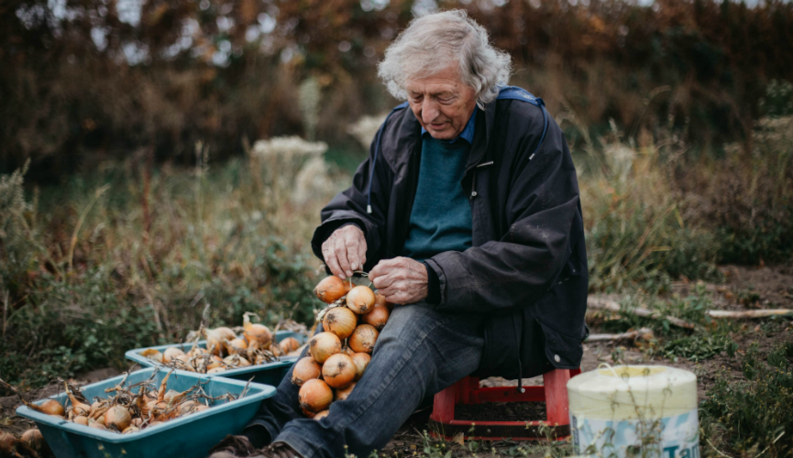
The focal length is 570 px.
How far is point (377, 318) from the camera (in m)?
2.35
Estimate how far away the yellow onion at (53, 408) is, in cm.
216.4
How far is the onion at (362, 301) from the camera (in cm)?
232.3
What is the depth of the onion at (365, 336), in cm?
229.7
